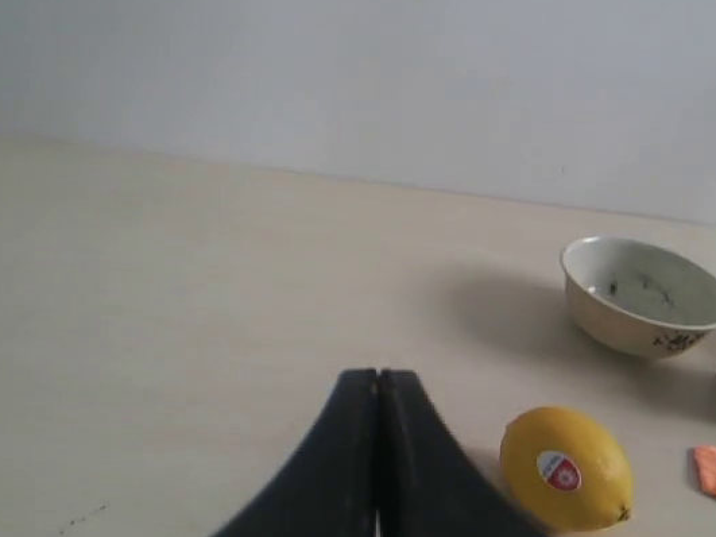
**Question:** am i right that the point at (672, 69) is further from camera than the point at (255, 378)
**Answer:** Yes.

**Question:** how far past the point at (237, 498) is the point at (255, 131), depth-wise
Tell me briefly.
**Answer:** That's about 32.2 cm.

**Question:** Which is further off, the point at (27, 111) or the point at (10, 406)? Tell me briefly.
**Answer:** It would be the point at (27, 111).

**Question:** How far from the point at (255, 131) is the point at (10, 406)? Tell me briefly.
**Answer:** It's about 37.2 cm.

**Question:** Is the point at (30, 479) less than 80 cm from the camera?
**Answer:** Yes.

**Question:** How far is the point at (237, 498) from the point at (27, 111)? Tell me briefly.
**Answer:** ~49.6 cm

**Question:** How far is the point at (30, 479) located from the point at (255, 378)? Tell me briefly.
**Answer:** Approximately 13.4 cm.

